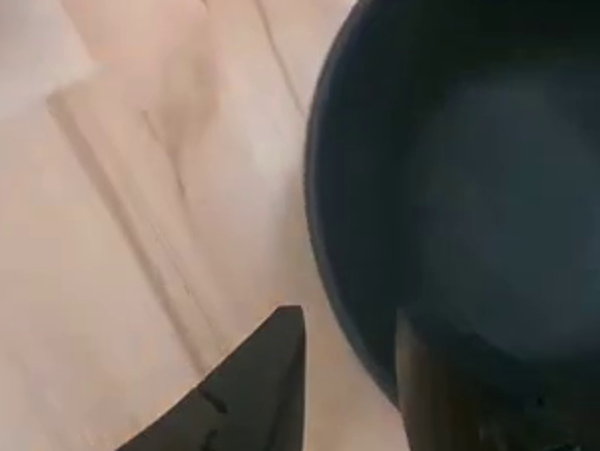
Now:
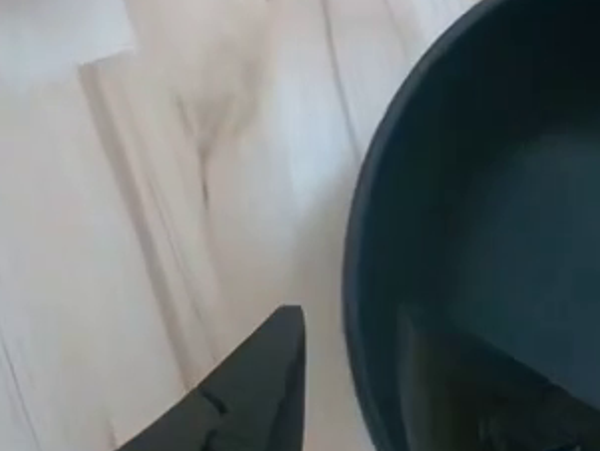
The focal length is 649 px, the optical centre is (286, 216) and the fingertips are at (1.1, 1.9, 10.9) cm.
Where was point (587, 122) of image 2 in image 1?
[510, 63]
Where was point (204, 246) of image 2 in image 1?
[188, 236]
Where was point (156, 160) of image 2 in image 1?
[131, 167]
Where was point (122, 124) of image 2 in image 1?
[94, 140]
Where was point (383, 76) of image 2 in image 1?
[320, 52]
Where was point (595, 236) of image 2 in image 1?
[538, 163]
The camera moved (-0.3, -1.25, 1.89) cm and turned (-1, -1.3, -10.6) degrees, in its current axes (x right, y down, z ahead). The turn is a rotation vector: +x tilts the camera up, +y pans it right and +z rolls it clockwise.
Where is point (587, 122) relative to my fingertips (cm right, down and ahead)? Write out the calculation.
In image 1: (510, 63)
Lens distortion: small
With the camera's turn undone = (510, 63) rotated by (1, 1.3, 10.6) degrees = (553, 96)
Parallax in x = 553 − 587 = -34 px
Pixels from centre = 553 − 286 = 267 px
Depth = (focal length × move right − pixels from centre × move ahead) ÷ parallax = (649 × (-0.3) − 267 × 1.89) ÷ (-34) = (-194.7 − 504.63) ÷ (-34) = -699.33 ÷ (-34) = 20.6 cm
Right of the camera = (x − centre x) × depth ÷ focal length = (587 − 286) × 20.6 ÷ 649 = 9.6 cm
Down from the camera = (y − centre y) × depth ÷ focal length = (122 − 216) × 20.6 ÷ 649 = -3.0 cm
From the fingertips = (right, down, depth) − fingertips = (9.6, -3.0, 20.6) − (1.1, 1.9, 10.9) = (8.5, -4.9, 9.7) cm
Between the fingers? no
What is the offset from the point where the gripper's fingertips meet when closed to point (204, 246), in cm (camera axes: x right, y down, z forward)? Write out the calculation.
In image 1: (188, 236)
Lens distortion: small
With the camera's turn undone = (188, 236) rotated by (1, 1.3, 10.6) degrees = (202, 208)
Parallax in y = 208 − 246 = -38 px
Pixels from centre = 208 − 216 = -8 px
Depth = (focal length × move down − pixels from centre × move ahead) ÷ parallax = (649 × (-1.25) − (-8) × 1.89) ÷ (-38) = (-811.25 − (-15.12)) ÷ (-38) = -796.13 ÷ (-38) = 21.0 cm
Right of the camera = (x − centre x) × depth ÷ focal length = (204 − 286) × 21.0 ÷ 649 = -2.7 cm
Down from the camera = (y − centre y) × depth ÷ focal length = (246 − 216) × 21.0 ÷ 649 = 1.0 cm
From the fingertips = (right, down, depth) − fingertips = (-2.7, 1.0, 21.0) − (1.1, 1.9, 10.9) = (-3.8, -0.9, 10.1) cm
Between the fingers? no
